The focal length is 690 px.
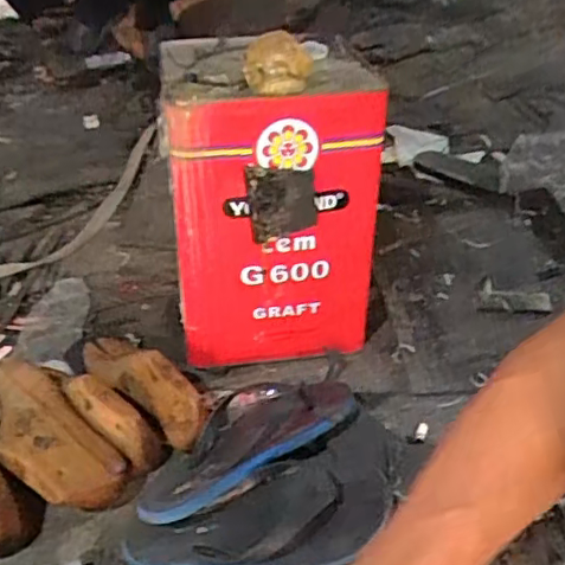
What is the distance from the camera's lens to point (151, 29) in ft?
5.80

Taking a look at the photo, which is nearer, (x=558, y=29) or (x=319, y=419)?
(x=319, y=419)

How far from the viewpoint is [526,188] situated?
1048 mm

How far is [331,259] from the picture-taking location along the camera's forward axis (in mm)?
803

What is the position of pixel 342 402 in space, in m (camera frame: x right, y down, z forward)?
(0.067, 0.133, 0.764)

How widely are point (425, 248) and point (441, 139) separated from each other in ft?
1.39

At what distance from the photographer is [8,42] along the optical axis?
6.573 ft

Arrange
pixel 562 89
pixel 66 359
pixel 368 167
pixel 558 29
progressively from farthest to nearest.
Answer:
pixel 558 29, pixel 562 89, pixel 66 359, pixel 368 167

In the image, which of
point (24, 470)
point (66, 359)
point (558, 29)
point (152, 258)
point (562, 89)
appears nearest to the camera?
point (24, 470)

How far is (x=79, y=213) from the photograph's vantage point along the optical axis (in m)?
1.23

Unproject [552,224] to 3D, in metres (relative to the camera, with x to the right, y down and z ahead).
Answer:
(0.378, -0.081, 0.969)

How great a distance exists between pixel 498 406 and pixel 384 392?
0.42m

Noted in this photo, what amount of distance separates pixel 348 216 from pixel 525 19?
1.24 metres

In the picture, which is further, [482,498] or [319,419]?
[319,419]

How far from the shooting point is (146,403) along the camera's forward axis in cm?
77.1

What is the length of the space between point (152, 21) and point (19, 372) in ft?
4.06

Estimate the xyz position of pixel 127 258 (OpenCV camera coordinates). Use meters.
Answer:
(-0.248, -0.038, 1.091)

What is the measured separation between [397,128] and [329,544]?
85.6 cm

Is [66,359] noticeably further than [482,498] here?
Yes

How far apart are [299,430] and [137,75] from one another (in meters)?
1.33

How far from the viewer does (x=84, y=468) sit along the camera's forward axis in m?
0.67

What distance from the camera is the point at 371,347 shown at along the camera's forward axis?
2.886 ft

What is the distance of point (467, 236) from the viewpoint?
96.9 centimetres
